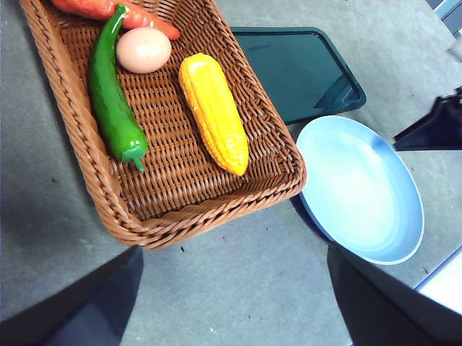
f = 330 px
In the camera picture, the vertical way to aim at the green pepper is up.
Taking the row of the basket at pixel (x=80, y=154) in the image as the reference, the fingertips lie below it.
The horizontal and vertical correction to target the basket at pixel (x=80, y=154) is 11.2 centimeters left and 0.2 centimeters up.
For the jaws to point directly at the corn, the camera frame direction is up.
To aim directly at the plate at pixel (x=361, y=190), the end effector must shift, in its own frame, down.
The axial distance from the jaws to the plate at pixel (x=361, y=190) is 29.8 centimeters.
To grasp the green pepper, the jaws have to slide left.
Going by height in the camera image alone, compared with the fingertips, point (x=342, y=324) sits lower.
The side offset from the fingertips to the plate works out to 16.5 centimeters right.
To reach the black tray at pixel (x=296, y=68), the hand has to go right.
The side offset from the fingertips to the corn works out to 2.2 centimeters left.
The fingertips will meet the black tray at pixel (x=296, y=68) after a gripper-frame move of 9.0 centimeters right, 4.6 centimeters up and 42.0 centimeters forward.
